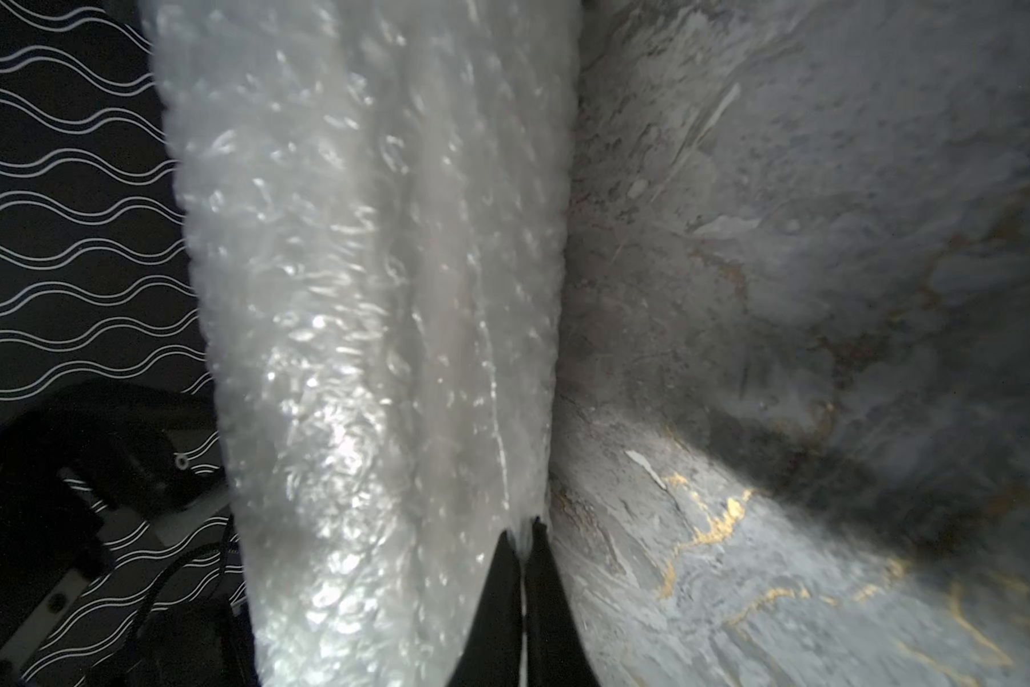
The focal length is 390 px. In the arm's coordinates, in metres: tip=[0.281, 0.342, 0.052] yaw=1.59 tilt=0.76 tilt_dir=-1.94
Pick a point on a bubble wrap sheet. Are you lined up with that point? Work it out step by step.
Bubble wrap sheet: pixel (371, 137)
Spot straight below the gripper: (623, 482)
Gap right in the image ≈ -0.017 m
Gap up in the image ≈ 0.087 m
Image right, in the arm's axes = (cos(yaw), sin(yaw)) = (cos(1.59), sin(1.59)) = (-0.019, 1.000)
Image up, in the arm's axes = (-sin(yaw), cos(yaw)) = (-1.000, -0.019)
Move = gap right × image right + gap up × image up = -0.017 × (-0.019, 1.000) + 0.087 × (-1.000, -0.019) = (-0.087, -0.019) m
New position = tip + move = (0.281, 0.342) + (-0.087, -0.019) = (0.194, 0.323) m
Length of the move = √((-0.087)² + (-0.019)²) = 0.089 m
Lined up (within 0.02 m)? 0.089 ≥ 0.02, so no
